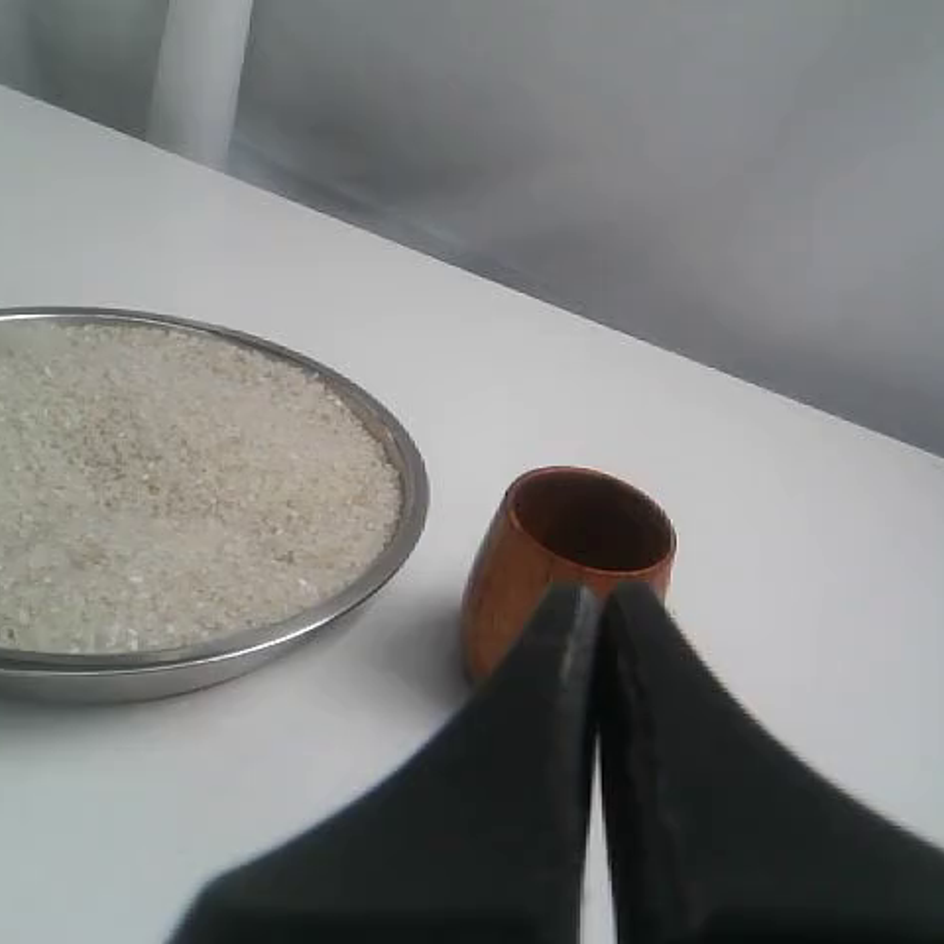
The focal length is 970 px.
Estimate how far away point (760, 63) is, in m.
0.726
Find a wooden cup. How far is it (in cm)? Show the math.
Position in the image: (571, 526)
Endpoints: (464, 593), (657, 506)
Size in pixels = √((657 − 464)² + (593 − 506)²) = 212 px
Actual size ≈ 8.1 cm
Distance = focal length × actual size ÷ size in pixels = 970 × 8.1 ÷ 212 = 37.1 cm
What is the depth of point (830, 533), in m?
0.566
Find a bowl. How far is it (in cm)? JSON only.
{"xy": [111, 677], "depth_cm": 30.1}
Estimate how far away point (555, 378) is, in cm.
62.9
